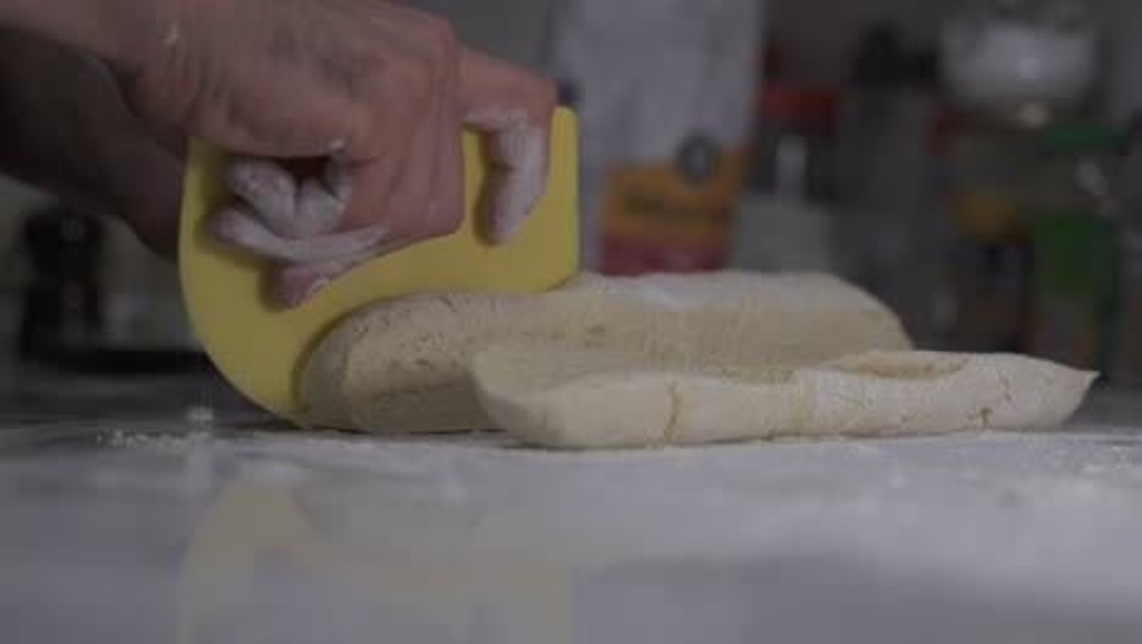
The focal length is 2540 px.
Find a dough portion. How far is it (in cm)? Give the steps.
Pixel: (762, 398)
Edge pixels: (484, 398), (1084, 393)
Size in pixels = √((1084 − 484)² + (398 − 393)²) = 600 px
Physical size ≈ 16.7 cm
Distance = focal length × physical size / size in pixels = 2540 × 16.7 / 600 = 70.7 cm
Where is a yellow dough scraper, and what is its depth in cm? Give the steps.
Pixel: (433, 264)
Edge pixels: (189, 313), (574, 215)
Size in pixels = √((574 − 189)² + (313 − 215)²) = 397 px
Physical size ≈ 11.8 cm
Distance = focal length × physical size / size in pixels = 2540 × 11.8 / 397 = 75.5 cm
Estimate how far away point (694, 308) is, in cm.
79.8
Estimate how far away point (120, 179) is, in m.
0.855
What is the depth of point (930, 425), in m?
0.745
